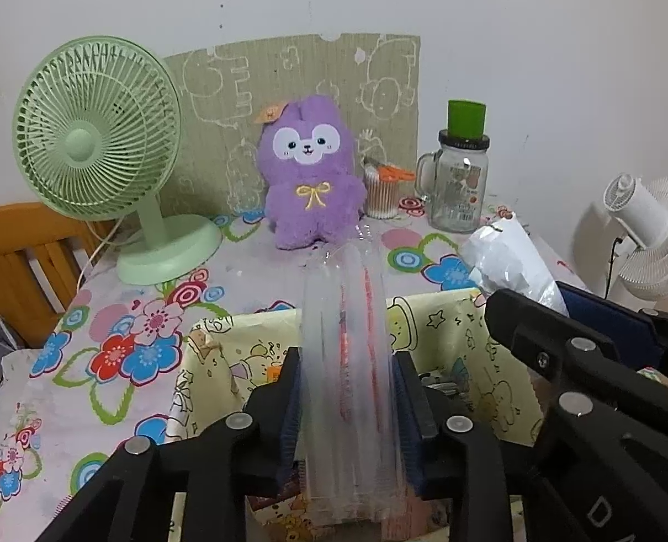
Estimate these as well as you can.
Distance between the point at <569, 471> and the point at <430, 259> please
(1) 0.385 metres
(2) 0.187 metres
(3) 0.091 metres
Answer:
(1)
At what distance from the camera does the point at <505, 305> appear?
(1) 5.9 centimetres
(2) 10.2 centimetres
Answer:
(2)
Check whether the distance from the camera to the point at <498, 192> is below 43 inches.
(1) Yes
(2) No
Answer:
(1)
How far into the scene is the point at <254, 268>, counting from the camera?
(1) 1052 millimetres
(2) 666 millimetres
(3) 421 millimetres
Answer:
(3)
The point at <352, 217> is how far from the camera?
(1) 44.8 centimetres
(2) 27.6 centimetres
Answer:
(1)
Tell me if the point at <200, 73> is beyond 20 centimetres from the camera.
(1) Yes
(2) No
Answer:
(1)
